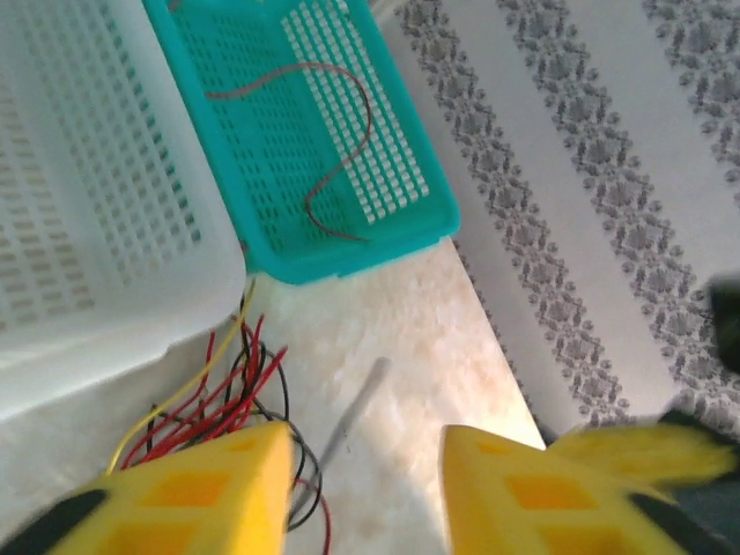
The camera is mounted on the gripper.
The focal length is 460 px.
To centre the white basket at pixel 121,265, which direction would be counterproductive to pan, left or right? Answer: right
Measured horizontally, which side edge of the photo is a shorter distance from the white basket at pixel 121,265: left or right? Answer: left
